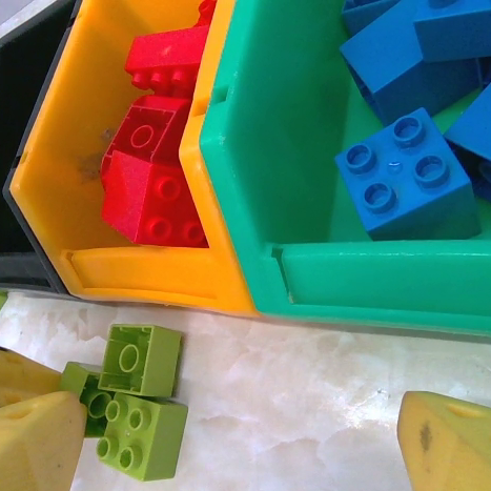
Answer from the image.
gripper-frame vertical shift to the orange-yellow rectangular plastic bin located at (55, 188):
Up by 0.013 metres
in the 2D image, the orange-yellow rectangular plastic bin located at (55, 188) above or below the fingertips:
Above
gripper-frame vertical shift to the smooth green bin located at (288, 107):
Up by 0.056 metres
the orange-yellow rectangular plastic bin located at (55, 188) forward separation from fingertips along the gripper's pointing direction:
0.133 metres
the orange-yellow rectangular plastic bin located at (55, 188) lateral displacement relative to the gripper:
Left by 0.092 metres
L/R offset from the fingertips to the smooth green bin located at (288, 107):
Right by 0.018 metres
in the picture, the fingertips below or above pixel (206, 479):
Above
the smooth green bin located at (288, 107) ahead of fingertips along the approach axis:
0.088 metres
